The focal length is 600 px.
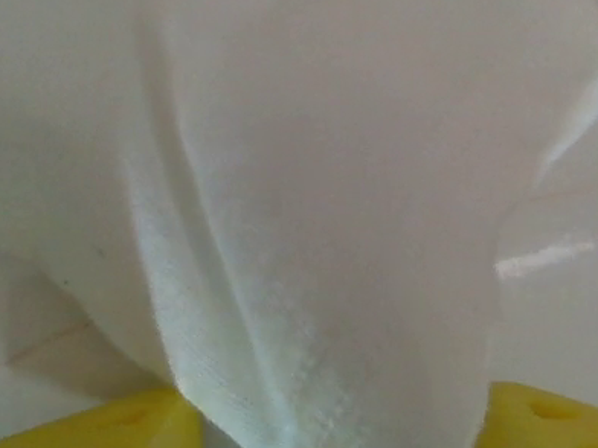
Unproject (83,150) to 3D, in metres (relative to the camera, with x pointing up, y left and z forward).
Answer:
(0.011, 0.031, 0.087)

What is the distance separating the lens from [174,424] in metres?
0.084

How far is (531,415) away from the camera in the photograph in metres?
0.079

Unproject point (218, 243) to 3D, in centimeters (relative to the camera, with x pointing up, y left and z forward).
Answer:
(-0.3, 1.1, 8.7)

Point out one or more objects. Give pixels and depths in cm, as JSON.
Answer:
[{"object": "white t-shirt", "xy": [328, 282], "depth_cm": 9.0}]

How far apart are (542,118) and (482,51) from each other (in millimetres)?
15

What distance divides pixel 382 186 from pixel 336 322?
0.022 meters

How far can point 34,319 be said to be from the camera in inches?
3.51

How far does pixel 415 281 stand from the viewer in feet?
0.308

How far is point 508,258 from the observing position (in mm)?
102

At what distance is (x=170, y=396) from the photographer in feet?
0.288

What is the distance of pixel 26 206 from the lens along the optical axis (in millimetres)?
86

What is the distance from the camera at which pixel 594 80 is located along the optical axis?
10.0 centimetres

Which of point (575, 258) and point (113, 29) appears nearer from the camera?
point (113, 29)

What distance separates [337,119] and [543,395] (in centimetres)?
5.0
